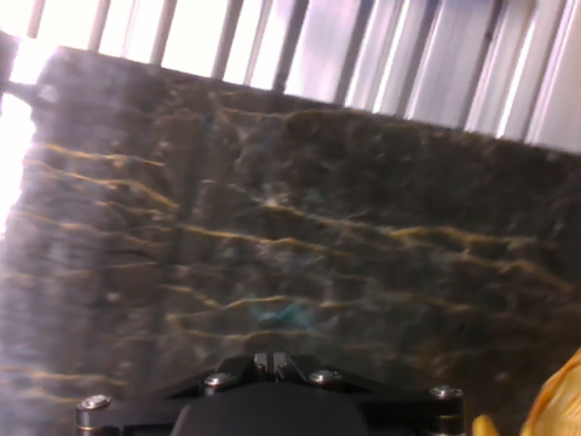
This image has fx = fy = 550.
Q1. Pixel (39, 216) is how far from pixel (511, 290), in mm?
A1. Roughly 303 mm.

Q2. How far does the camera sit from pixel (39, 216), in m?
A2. The camera is 0.348 m from pixel (39, 216).

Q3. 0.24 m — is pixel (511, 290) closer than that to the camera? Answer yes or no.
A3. no

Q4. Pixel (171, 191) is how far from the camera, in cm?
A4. Around 34.5 cm.

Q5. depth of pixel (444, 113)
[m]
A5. Somewhere near 0.342 m.

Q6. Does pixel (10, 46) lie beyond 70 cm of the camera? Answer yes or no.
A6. no

